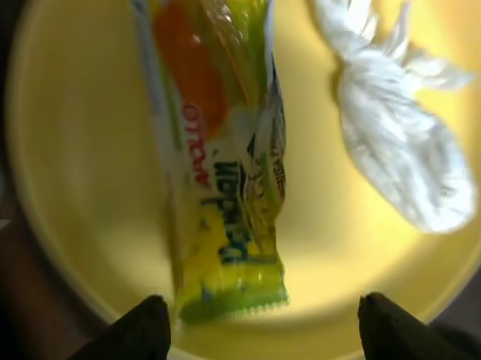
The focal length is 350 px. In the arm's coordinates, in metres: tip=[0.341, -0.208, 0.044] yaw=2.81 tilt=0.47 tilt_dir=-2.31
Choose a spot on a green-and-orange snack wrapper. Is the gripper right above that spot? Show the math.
Green-and-orange snack wrapper: pixel (221, 180)
Where the gripper would land: (239, 275)
Gap right in the picture: about -0.007 m
Gap up in the picture: about 0.036 m
Picture right, in the arm's axes = (cos(yaw), sin(yaw)) = (cos(2.81), sin(2.81)) = (-0.946, 0.326)
Picture up, in the arm's axes = (-sin(yaw), cos(yaw)) = (-0.326, -0.946)
Move = gap right * picture right + gap up * picture up = -0.007 * (-0.946, 0.326) + 0.036 * (-0.326, -0.946) = (-0.005, -0.036) m
Goal = tip + move = (0.341, -0.208) + (-0.005, -0.036) = (0.336, -0.244) m
Distance to move = sqrt((-0.005)^2 + (-0.036)^2) = 0.036 m
Lined up (within 0.02 m)? 0.036 >= 0.02, so no
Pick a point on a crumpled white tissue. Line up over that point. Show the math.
Crumpled white tissue: pixel (399, 146)
Where the gripper would land: (239, 275)
Gap right in the picture: about 0.056 m
Gap up in the picture: about 0.049 m
Picture right, in the arm's axes = (cos(yaw), sin(yaw)) = (cos(2.81), sin(2.81)) = (-0.946, 0.326)
Picture up, in the arm's axes = (-sin(yaw), cos(yaw)) = (-0.326, -0.946)
Move = gap right * picture right + gap up * picture up = 0.056 * (-0.946, 0.326) + 0.049 * (-0.326, -0.946) = (-0.069, -0.028) m
Goal = tip + move = (0.341, -0.208) + (-0.069, -0.028) = (0.272, -0.236) m
Distance to move = sqrt((-0.069)^2 + (-0.028)^2) = 0.074 m
Lined up to begin with (within 0.02 m)? 0.074 >= 0.02, so no
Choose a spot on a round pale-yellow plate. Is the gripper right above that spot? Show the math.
Round pale-yellow plate: pixel (66, 200)
Where the gripper would land: (239, 275)
Gap right in the picture: about -0.060 m
Gap up in the picture: about 0.029 m
Picture right, in the arm's axes = (cos(yaw), sin(yaw)) = (cos(2.81), sin(2.81)) = (-0.946, 0.326)
Picture up, in the arm's axes = (-sin(yaw), cos(yaw)) = (-0.326, -0.946)
Move = gap right * picture right + gap up * picture up = -0.060 * (-0.946, 0.326) + 0.029 * (-0.326, -0.946) = (0.047, -0.047) m
Goal = tip + move = (0.341, -0.208) + (0.047, -0.047) = (0.388, -0.255) m
Distance to move = sqrt(0.047^2 + (-0.047)^2) = 0.066 m
Lined up (within 0.02 m)? 0.066 >= 0.02, so no
